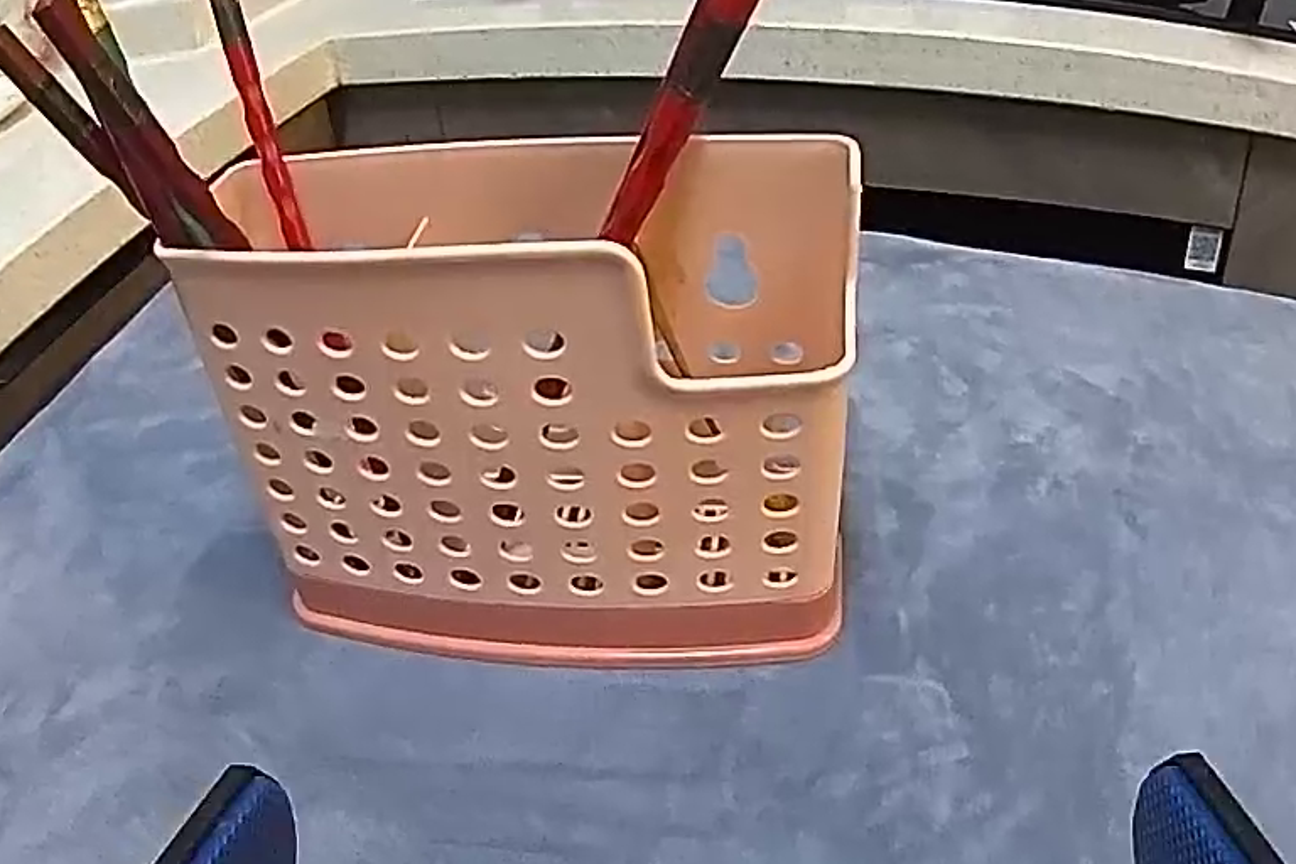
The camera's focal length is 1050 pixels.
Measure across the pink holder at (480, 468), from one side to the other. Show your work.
True size ≈ 15.9 cm
Edges: (509, 142), (519, 660)
Apparent size = sqrt((519 - 509)^2 + (660 - 142)^2) = 518 px
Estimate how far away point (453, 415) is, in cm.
26.7
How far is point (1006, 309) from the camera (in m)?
0.47
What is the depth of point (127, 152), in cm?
23.1
